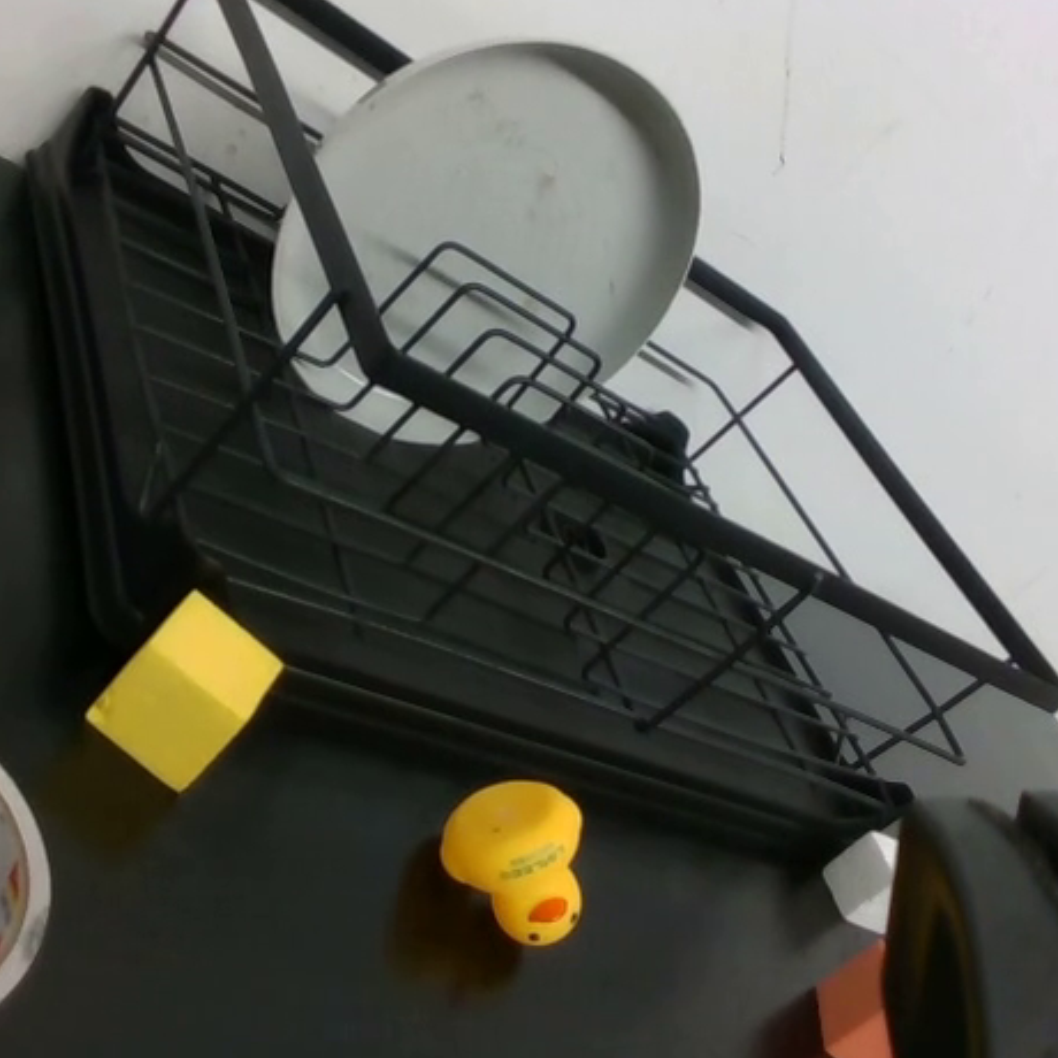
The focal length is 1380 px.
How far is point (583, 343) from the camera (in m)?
0.656
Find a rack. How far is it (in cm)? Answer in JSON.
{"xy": [571, 647], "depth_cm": 60.0}
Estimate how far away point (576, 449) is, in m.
0.408
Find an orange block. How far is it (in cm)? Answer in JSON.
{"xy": [852, 1008], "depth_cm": 54.7}
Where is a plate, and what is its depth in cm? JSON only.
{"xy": [534, 159], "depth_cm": 58.9}
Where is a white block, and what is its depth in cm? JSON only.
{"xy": [863, 872], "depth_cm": 64.1}
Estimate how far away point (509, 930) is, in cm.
45.6
